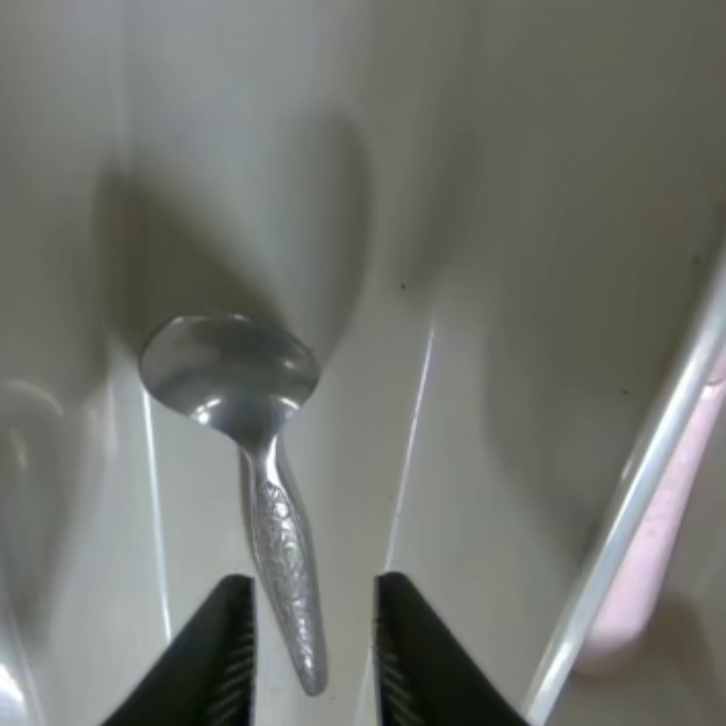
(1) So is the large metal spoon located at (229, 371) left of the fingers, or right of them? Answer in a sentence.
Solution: The lateral correction needed for the large metal spoon located at (229, 371) is to the left.
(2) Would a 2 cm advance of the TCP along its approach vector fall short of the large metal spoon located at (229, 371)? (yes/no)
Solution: Yes.
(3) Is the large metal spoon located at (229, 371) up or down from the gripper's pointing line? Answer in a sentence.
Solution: To aim directly at the large metal spoon located at (229, 371), the end effector must shift, in its own frame, up.
